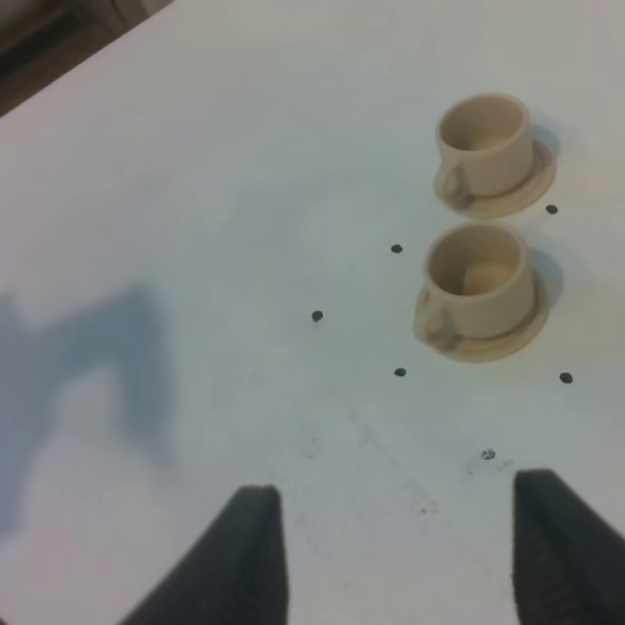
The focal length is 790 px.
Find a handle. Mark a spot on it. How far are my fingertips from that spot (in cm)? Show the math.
Where the fingertips would meet: pixel (381, 511), depth ≈ 12.0 cm
Handle: pixel (435, 331), depth ≈ 42.9 cm
Ahead = object depth − fingertip depth = 42.9 − 12.0 = 30.9 cm
Right of the fingertips ≈ 3.6 cm
Down from the fingertips ≈ -2.0 cm
Distance = √(ahead² + right² + down²) = √(30.9² + 3.6² + (-2.0)²) = 31.2 cm
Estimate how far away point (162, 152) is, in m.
0.59
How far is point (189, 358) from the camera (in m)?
0.47
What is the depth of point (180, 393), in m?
0.46
